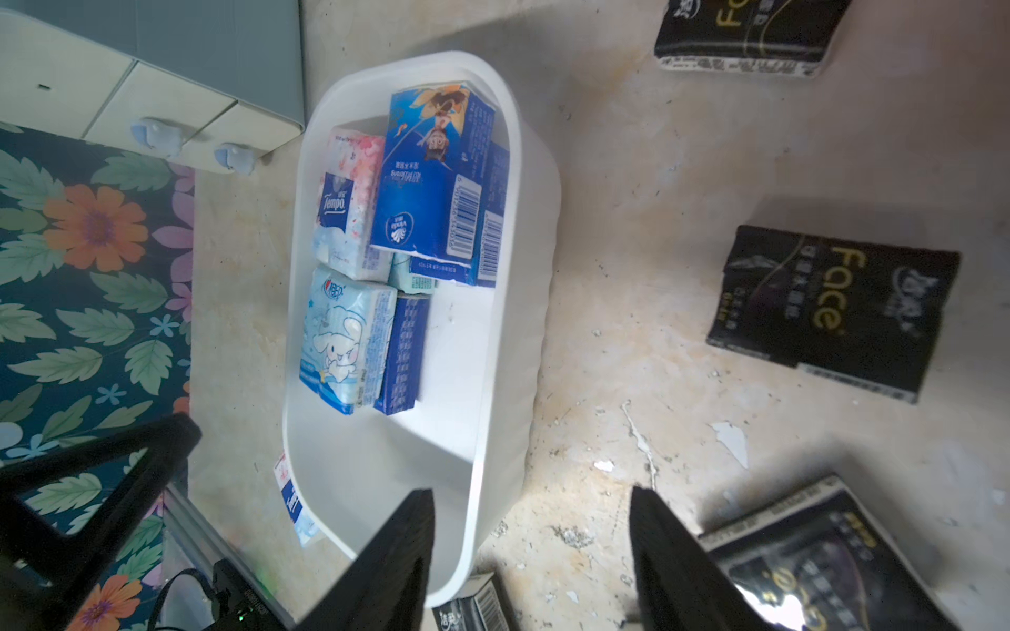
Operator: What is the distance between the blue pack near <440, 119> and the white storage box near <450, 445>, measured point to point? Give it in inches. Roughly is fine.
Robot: 7 inches
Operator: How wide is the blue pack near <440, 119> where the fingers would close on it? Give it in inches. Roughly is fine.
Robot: 2 inches
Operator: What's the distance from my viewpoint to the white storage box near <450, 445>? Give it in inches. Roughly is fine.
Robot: 9 inches
